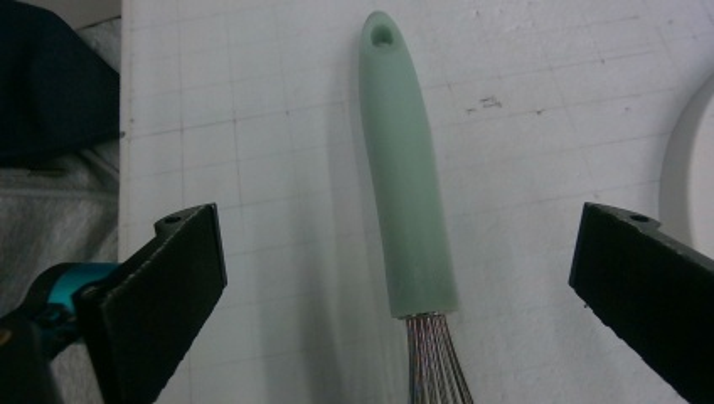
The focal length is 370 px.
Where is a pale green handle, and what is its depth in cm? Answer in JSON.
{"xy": [394, 122], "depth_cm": 13.2}
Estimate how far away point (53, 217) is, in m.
0.250
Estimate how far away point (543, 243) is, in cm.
14.1
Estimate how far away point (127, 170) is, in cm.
15.5
